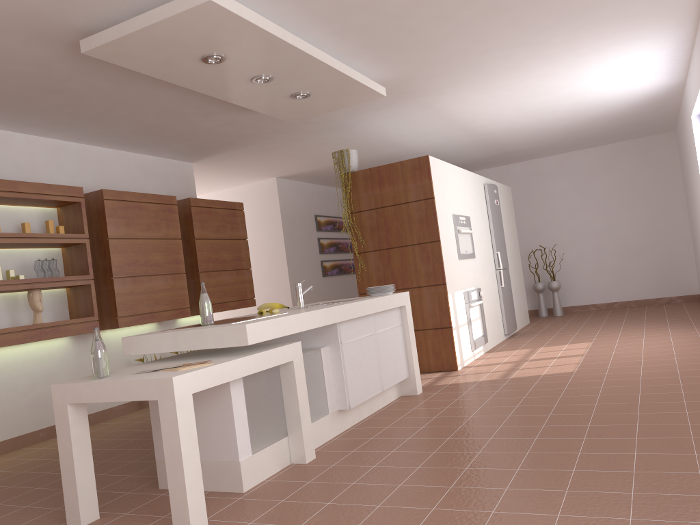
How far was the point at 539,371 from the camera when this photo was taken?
16.3ft

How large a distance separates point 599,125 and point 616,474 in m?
6.22

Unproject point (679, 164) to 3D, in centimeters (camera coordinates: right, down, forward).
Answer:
(480, -143, 883)

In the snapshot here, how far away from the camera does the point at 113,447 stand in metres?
4.25

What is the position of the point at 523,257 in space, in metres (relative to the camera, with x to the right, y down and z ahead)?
(2.83, -0.08, 9.84)

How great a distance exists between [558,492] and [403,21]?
2821mm

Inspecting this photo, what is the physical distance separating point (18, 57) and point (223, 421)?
8.09 ft

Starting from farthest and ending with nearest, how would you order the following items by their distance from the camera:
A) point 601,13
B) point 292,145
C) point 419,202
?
point 292,145 > point 419,202 > point 601,13

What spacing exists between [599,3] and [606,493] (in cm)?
306

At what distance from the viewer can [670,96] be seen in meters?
6.66

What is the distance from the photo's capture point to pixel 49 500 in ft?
10.5

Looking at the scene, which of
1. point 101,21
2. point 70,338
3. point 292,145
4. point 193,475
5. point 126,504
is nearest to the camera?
point 193,475

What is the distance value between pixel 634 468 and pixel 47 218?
182 inches

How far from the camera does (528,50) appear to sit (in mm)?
4609

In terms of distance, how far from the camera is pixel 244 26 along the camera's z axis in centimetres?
324

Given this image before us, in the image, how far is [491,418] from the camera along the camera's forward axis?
369 cm

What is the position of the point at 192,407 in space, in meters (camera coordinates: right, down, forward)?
(-0.66, 0.60, 2.53)

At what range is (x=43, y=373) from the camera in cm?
488

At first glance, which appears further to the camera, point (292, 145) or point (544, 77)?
point (292, 145)

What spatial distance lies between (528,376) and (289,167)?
4.26 metres

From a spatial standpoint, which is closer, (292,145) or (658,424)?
(658,424)

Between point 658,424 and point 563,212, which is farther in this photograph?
point 563,212

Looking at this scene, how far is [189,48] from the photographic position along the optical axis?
342cm
